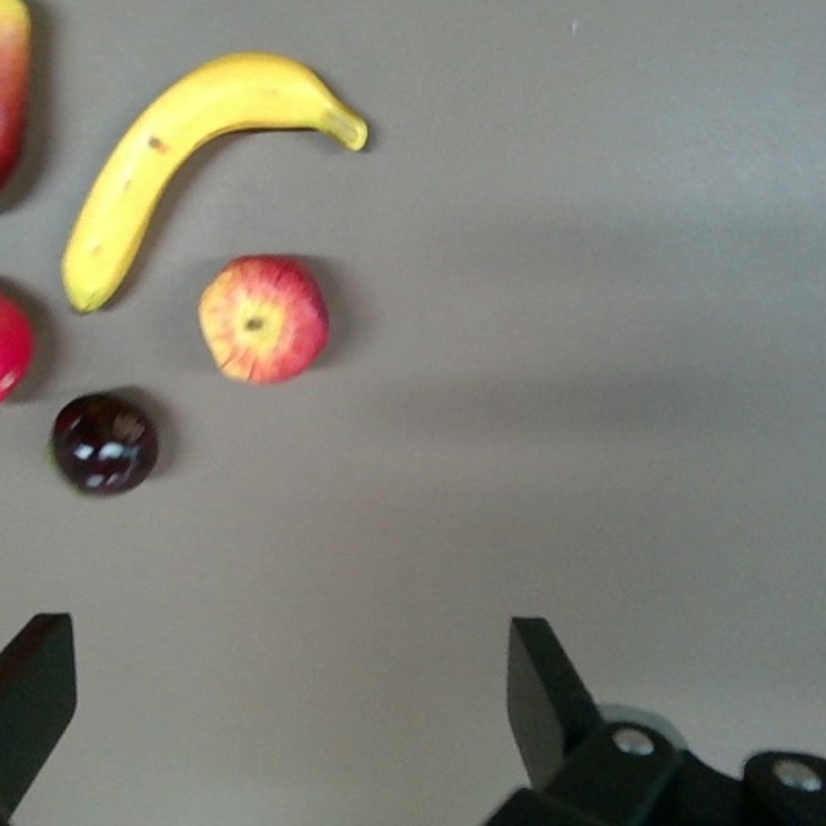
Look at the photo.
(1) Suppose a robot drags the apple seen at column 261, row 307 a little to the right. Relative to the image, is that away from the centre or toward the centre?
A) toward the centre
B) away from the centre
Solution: A
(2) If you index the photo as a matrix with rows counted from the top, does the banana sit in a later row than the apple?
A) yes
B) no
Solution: B
